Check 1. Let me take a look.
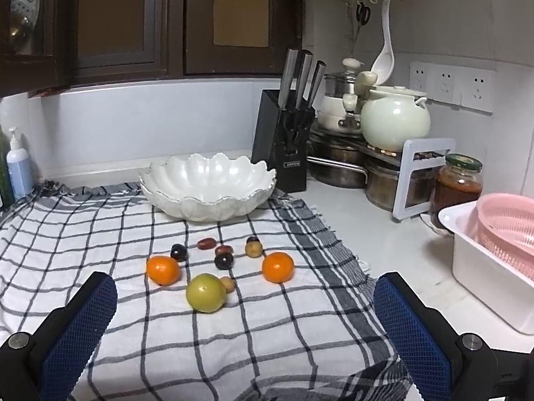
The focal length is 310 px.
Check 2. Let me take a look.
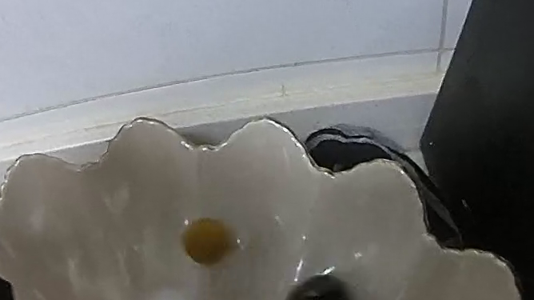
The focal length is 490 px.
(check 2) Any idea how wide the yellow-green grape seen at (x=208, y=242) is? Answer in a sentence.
Measured across, the yellow-green grape seen at (x=208, y=242) comes to 2.4 cm.
